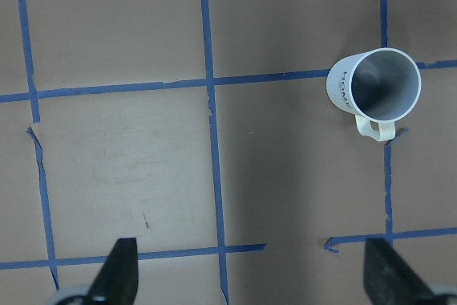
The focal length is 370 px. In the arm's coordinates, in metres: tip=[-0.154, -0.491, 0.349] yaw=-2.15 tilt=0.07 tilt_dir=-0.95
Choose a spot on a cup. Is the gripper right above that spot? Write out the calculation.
Cup: at (374, 84)
Going straight down, the gripper lands at: (224, 143)
Offset right in the image ≈ 0.204 m
Offset up in the image ≈ 0.077 m
Image right, in the arm's axes = (cos(yaw), sin(yaw)) = (cos(-2.15), sin(-2.15)) = (-0.547, -0.837)
Image up, in the arm's axes = (-sin(yaw), cos(yaw)) = (0.837, -0.547)
Move = offset right * image right + offset up * image up = 0.204 * (-0.547, -0.837) + 0.077 * (0.837, -0.547) = (-0.047, -0.213) m
Target = tip + move = (-0.154, -0.491) + (-0.047, -0.213) = (-0.201, -0.704) m
Length of the move = sqrt((-0.047)^2 + (-0.213)^2) = 0.218 m
Lined up (within 0.02 m)? 0.218 >= 0.02, so no
